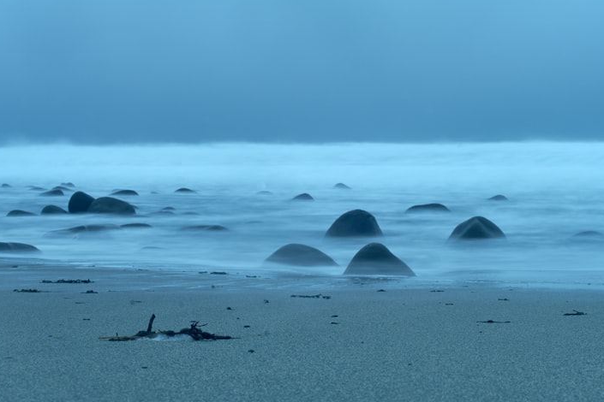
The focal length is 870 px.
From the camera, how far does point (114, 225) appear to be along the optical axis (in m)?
14.1

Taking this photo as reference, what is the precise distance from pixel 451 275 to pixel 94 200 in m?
10.5

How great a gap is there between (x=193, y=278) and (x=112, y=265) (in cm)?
203

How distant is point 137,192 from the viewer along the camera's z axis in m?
28.0

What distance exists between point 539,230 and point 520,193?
1060 cm

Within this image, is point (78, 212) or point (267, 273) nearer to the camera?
point (267, 273)

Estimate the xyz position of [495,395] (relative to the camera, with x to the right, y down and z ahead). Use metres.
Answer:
(0.62, 0.63, 2.82)

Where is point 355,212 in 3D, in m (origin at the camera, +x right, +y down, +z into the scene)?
(0.81, 0.17, 13.05)

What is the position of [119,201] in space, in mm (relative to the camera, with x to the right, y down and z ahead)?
(-3558, 4, 17310)

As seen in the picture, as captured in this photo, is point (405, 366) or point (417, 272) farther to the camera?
point (417, 272)

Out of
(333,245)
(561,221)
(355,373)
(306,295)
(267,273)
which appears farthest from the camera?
(561,221)

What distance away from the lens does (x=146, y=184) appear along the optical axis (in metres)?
37.6

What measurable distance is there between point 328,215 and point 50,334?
15.2 metres

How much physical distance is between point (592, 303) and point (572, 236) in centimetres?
893

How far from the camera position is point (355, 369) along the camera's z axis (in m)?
3.27

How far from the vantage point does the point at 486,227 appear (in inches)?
487

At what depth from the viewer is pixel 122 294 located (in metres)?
6.04

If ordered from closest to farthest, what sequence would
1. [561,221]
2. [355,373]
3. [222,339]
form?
[355,373]
[222,339]
[561,221]

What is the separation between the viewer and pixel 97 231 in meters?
13.6

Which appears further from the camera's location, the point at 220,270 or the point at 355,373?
the point at 220,270

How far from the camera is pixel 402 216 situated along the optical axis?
1747 centimetres

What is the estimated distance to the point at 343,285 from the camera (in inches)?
270

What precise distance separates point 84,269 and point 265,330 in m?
4.77
